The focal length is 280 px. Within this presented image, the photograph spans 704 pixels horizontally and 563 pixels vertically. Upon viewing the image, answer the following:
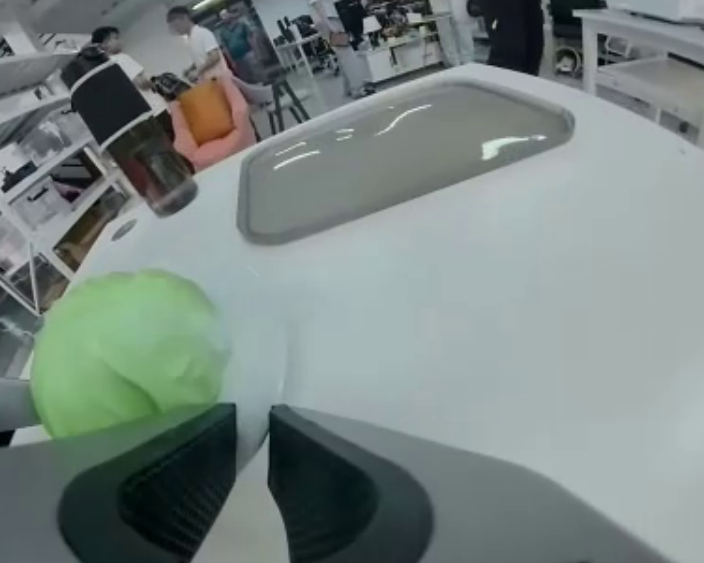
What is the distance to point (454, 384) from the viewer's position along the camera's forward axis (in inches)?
5.49

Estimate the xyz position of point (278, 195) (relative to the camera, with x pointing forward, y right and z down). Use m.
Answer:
(0.290, -0.076, -0.093)

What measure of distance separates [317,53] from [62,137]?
16.301 ft

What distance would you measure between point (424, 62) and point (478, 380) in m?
3.895

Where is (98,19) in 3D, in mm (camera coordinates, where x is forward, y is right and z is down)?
(2038, -3364, -4001)

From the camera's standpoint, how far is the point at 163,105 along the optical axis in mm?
1718

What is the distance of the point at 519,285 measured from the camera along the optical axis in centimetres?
16.6

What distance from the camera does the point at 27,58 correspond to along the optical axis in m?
0.774

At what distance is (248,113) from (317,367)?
2154 millimetres

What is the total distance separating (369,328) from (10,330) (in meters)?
2.875

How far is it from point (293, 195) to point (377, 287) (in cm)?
15.3

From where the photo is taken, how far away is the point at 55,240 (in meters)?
1.020

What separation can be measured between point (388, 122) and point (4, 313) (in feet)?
11.613

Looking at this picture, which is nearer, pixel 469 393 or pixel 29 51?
pixel 469 393

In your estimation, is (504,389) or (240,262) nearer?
(504,389)

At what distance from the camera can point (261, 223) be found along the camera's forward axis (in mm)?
263

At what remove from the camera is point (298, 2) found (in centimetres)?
393.2

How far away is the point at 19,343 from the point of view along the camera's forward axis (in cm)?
103.9

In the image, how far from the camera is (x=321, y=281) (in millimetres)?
199

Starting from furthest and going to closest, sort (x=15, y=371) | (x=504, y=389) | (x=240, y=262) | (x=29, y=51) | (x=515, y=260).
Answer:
1. (x=29, y=51)
2. (x=15, y=371)
3. (x=240, y=262)
4. (x=515, y=260)
5. (x=504, y=389)

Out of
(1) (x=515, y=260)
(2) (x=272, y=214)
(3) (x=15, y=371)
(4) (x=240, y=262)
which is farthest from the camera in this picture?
(3) (x=15, y=371)

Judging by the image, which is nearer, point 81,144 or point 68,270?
point 68,270

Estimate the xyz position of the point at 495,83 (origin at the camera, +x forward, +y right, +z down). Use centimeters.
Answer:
(36.3, 22.5, -27.4)
